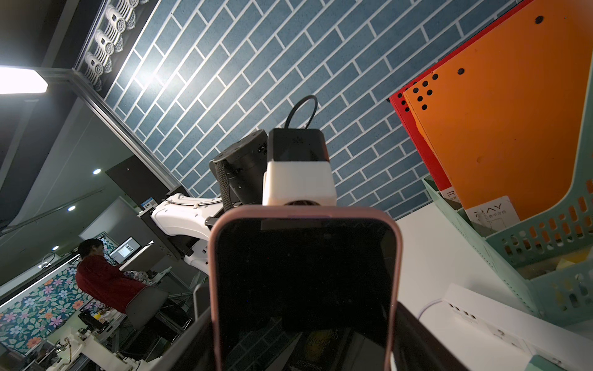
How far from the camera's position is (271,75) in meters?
0.550

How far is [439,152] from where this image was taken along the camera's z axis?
1.152ft

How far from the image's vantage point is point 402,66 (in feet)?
1.656

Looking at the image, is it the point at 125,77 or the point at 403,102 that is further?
the point at 125,77

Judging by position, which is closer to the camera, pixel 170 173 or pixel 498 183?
pixel 498 183

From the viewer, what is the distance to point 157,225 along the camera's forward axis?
389 millimetres

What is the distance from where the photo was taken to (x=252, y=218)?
2.75 inches

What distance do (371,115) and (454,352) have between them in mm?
484

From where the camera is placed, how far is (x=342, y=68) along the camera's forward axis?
522mm

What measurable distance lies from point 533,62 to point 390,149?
323mm

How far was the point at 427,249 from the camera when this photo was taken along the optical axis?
0.470 meters

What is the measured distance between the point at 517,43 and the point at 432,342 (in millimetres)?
394

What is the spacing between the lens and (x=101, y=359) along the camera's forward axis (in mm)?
747

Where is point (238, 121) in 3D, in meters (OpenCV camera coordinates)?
(-0.175, -0.191, 0.613)

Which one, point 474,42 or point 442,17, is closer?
point 474,42

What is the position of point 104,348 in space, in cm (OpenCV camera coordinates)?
(-71.0, 53.9, 76.0)

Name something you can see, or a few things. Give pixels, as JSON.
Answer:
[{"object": "phone", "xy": [305, 282]}]

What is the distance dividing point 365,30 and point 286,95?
9.09 inches
